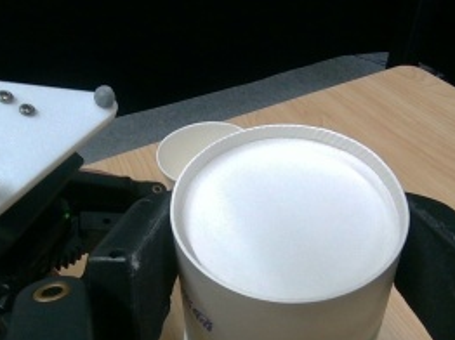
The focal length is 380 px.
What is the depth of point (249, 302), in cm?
7.1
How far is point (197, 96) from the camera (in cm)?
125.1
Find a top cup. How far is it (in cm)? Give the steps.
Pixel: (289, 212)
Edges: (179, 268), (396, 268)
Size in pixels = 396 - 179 = 217 px
Real size ≈ 4.6 cm
Depth = focal length * real size / size in pixels = 380 * 4.6 / 217 = 8.1 cm
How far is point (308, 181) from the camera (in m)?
0.09
